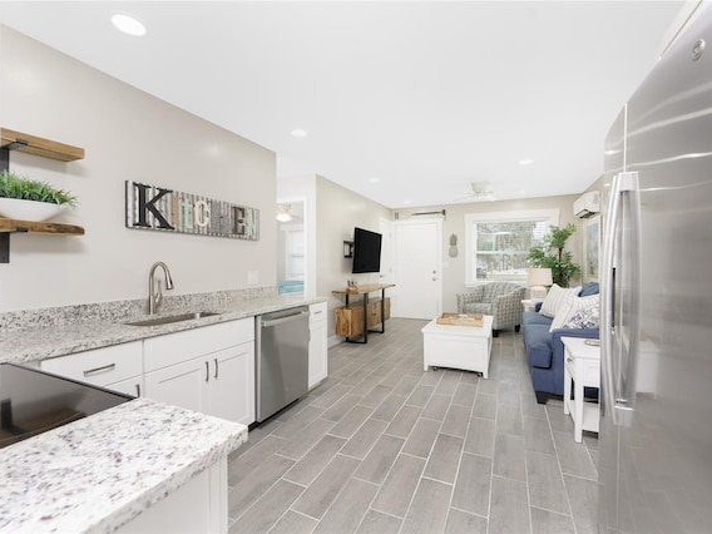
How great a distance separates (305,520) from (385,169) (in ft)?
12.1

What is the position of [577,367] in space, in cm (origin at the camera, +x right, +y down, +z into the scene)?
(152, 69, 214)

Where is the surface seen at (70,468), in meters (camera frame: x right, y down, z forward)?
(-0.46, 0.32, 0.52)

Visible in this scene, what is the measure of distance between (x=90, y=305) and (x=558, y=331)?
342 centimetres

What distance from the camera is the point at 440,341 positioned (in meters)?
3.55

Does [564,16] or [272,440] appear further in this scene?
[272,440]

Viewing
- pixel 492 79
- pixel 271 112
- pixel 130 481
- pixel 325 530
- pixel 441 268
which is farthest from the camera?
pixel 441 268

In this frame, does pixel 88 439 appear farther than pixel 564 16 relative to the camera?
No

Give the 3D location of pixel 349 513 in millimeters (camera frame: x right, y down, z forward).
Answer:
(-33, 1246, 1605)

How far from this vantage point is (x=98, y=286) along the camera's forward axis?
201 centimetres

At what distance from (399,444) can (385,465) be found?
25cm

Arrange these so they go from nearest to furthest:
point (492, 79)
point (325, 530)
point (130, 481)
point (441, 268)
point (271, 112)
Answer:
point (130, 481), point (325, 530), point (492, 79), point (271, 112), point (441, 268)

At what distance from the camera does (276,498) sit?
5.62 feet

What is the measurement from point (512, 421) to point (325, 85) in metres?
2.88

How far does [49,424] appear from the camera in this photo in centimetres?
70

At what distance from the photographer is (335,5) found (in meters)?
1.52

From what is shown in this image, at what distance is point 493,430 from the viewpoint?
92.8 inches

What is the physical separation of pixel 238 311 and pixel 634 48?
2957 mm

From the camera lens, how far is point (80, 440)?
2.00 feet

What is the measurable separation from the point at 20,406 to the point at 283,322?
1814mm

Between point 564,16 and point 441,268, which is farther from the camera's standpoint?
point 441,268

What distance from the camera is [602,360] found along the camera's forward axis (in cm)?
107

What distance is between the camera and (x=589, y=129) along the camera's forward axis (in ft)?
9.36
